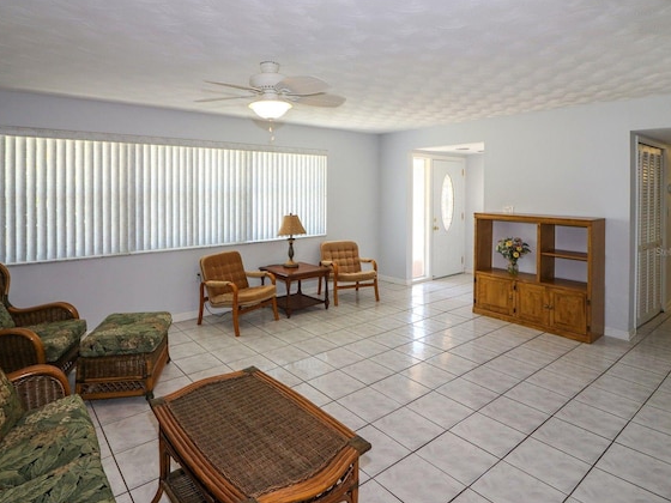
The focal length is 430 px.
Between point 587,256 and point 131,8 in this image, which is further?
point 587,256

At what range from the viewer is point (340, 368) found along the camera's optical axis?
3.89 m

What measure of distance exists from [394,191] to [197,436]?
5919 mm

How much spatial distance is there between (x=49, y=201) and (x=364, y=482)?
163 inches

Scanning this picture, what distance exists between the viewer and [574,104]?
4888 mm

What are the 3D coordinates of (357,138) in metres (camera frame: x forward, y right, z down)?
(7.14, 0.36, -1.89)

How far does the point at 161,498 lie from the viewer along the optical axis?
2.18 meters

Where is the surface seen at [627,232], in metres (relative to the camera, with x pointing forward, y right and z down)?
(4.68, 3.09, -0.20)

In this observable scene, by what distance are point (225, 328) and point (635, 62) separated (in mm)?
4612

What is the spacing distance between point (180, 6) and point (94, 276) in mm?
3435

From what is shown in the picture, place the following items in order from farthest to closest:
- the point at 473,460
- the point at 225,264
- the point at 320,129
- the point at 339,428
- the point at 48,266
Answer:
the point at 320,129 → the point at 225,264 → the point at 48,266 → the point at 473,460 → the point at 339,428

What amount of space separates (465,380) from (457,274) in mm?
4837

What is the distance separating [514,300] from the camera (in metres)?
5.22

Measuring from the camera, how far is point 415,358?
4126mm

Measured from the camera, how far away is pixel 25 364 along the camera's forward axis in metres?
2.91

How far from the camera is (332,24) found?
2.52m

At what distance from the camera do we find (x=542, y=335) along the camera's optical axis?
4.81 meters

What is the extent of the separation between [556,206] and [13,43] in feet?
17.9

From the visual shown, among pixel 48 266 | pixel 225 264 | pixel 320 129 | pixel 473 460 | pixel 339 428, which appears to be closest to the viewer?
pixel 339 428

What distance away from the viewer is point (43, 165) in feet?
14.1

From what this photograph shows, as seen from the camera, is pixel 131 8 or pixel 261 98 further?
pixel 261 98

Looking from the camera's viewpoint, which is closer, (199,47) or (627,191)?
(199,47)

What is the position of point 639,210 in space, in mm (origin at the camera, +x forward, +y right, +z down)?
(4835, 3322, -453)
